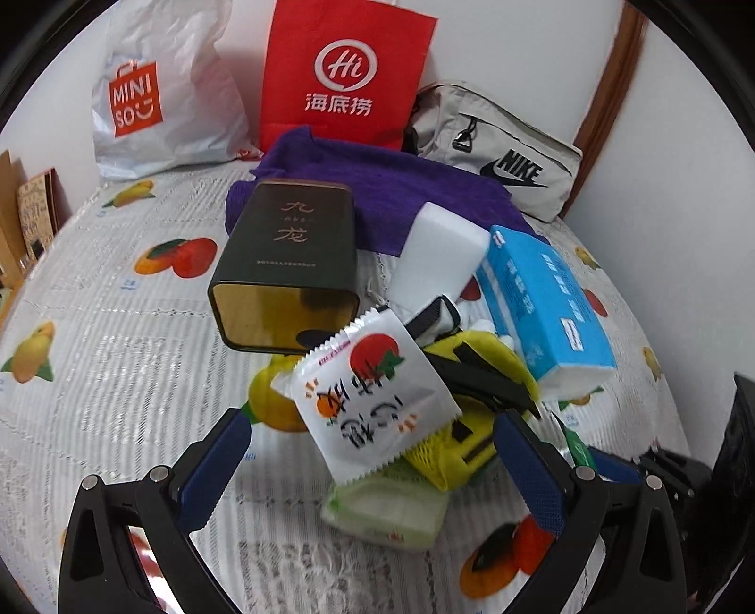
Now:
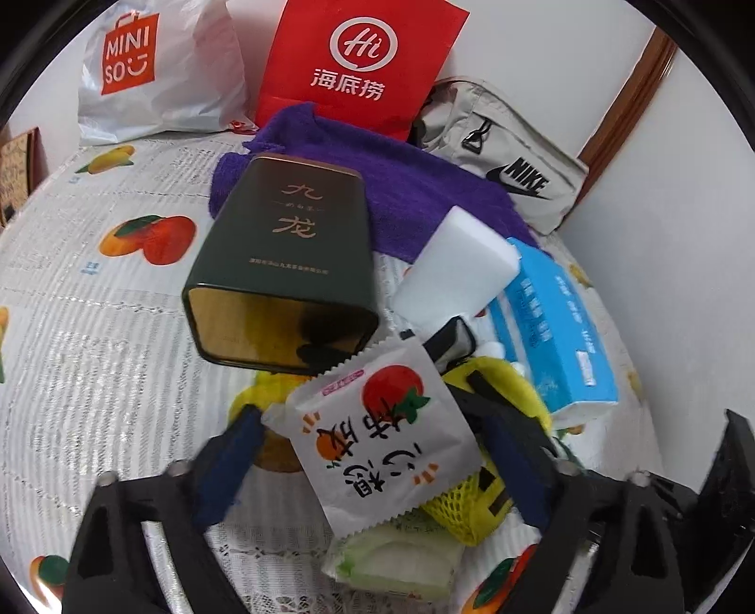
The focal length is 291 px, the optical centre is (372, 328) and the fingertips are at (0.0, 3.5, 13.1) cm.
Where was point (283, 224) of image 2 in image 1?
[281, 234]
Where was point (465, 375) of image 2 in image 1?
[453, 347]
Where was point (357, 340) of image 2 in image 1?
[348, 318]
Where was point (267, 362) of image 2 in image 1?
[281, 347]
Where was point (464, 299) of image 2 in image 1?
[444, 281]
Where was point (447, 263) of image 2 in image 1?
[425, 252]
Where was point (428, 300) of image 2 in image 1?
[415, 286]
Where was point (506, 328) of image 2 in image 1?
[498, 307]
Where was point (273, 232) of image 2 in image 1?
[274, 240]
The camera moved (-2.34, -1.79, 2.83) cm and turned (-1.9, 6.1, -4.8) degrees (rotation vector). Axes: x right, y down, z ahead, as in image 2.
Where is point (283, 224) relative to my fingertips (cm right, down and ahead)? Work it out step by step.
In image 1: (281, 234)
Lens distortion: small
With the camera's turn undone = (281, 234) rotated by (1.9, -6.1, 4.8) degrees = (254, 210)
Parallax in x = 254 - 283 = -29 px
Pixels from centre = 254 - 372 = -118 px
Depth = (focal length · move right - pixels from centre · move ahead) / parallax = (291 · (-2.34) - (-118) · 2.83) / (-29) = (-680.94 - (-333.94)) / (-29) = -347 / (-29) = 12.0 cm
Right of the camera ≈ -4.0 cm
Down from the camera ≈ -4.6 cm
Offset = (right, down, depth) - fingertips = (-4.0, -4.6, 12.0) - (0.0, 3.5, 13.1) = (-4.0, -8.1, -1.1) cm
Between the fingers? no
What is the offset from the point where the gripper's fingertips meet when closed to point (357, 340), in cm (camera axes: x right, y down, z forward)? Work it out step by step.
In image 1: (348, 318)
Lens distortion: small
With the camera's turn undone = (348, 318) rotated by (1.9, -6.1, 4.8) degrees = (318, 305)
Parallax in x = 318 - 357 = -39 px
Pixels from centre = 318 - 372 = -54 px
Depth = (focal length · move right - pixels from centre · move ahead) / parallax = (291 · (-2.34) - (-54) · 2.83) / (-39) = (-680.94 - (-152.82)) / (-39) = -528.12 / (-39) = 13.5 cm
Right of the camera = (x - centre x) · depth / focal length = (357 - 372) · 13.5 / 291 = -0.7 cm
Down from the camera = (y - centre y) · depth / focal length = (340 - 328) · 13.5 / 291 = 0.6 cm
Offset = (right, down, depth) - fingertips = (-0.7, 0.6, 13.5) - (0.0, 3.5, 13.1) = (-0.7, -2.9, 0.4) cm
Between the fingers? no
